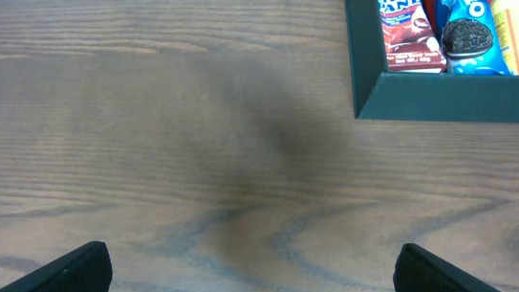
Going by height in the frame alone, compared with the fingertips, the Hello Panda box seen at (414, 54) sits higher.
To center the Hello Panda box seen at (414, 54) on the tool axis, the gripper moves 6.0 inches to the right and 1.0 inches up.
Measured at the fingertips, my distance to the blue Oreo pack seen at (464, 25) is 11.7 inches.
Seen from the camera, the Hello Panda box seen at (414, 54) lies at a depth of 11.2 inches.
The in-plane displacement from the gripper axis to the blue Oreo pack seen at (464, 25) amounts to 7.5 inches to the right and 2.0 inches up.
